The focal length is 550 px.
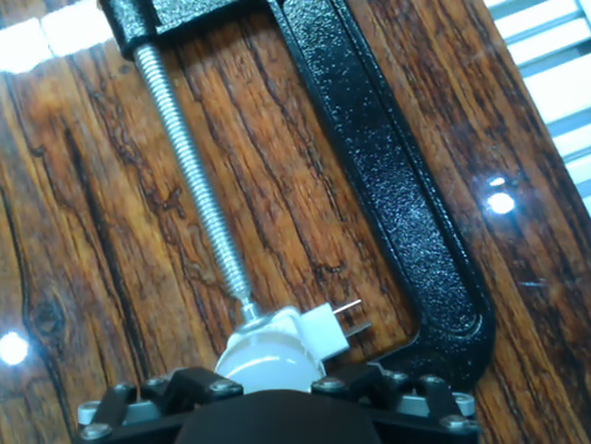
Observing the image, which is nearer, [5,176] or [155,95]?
[155,95]

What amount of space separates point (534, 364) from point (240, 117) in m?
0.226

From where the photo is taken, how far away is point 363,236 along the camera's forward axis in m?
0.334

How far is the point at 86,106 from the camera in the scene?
0.346 metres

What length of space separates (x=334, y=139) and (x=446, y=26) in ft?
0.331

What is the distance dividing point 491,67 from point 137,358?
27.6 centimetres

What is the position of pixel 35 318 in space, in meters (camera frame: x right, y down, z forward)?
(-0.158, 0.058, 0.337)

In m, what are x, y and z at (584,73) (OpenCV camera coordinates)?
(0.174, -0.089, 0.338)

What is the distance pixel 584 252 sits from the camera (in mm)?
328

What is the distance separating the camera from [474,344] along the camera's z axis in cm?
31.2

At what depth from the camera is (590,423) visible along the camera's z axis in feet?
1.051

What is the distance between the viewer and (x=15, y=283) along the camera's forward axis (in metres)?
0.339

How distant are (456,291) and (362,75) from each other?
0.136 meters

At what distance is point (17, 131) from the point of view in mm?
347

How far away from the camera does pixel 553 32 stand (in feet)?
1.117

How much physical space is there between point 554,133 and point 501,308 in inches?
4.30

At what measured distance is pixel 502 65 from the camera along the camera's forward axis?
33.9 centimetres

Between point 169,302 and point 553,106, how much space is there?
259mm

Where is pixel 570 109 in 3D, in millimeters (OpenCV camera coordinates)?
(165, -67, 336)
